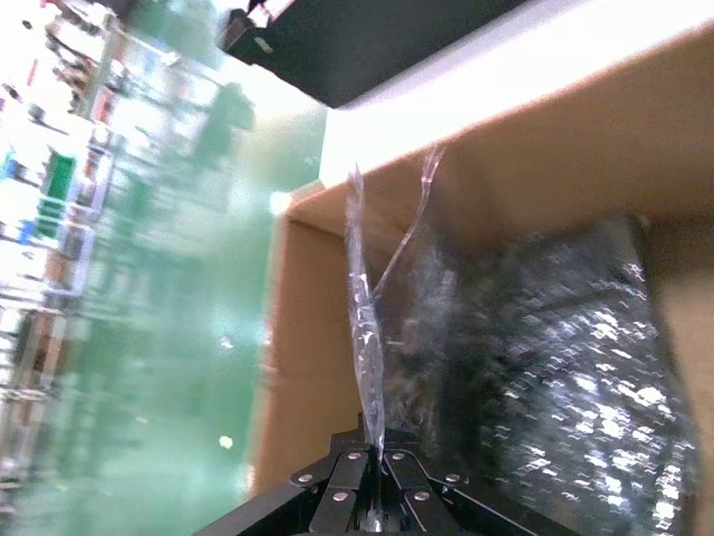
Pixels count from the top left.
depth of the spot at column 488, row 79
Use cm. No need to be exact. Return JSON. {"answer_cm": 39}
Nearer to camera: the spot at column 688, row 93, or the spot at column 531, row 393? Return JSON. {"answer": "spot at column 688, row 93"}
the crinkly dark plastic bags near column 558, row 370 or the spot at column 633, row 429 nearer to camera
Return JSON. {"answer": "spot at column 633, row 429"}
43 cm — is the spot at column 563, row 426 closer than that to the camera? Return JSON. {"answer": true}
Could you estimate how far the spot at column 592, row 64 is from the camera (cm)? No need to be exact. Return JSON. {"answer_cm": 32}
